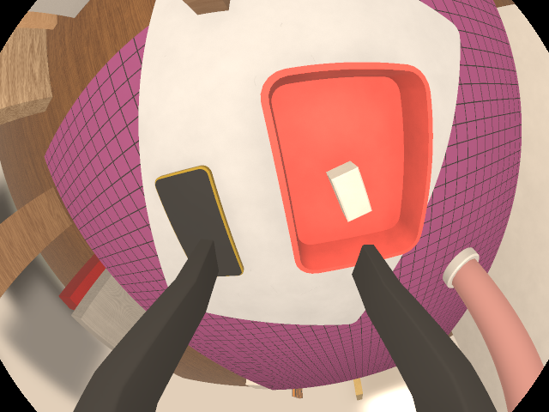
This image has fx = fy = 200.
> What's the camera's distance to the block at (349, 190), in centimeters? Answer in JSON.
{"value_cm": 16.4}
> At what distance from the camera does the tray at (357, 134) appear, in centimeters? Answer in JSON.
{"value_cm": 16.4}
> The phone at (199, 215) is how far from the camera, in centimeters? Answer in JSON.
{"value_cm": 20.3}
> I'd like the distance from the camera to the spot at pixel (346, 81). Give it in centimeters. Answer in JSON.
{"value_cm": 14.2}
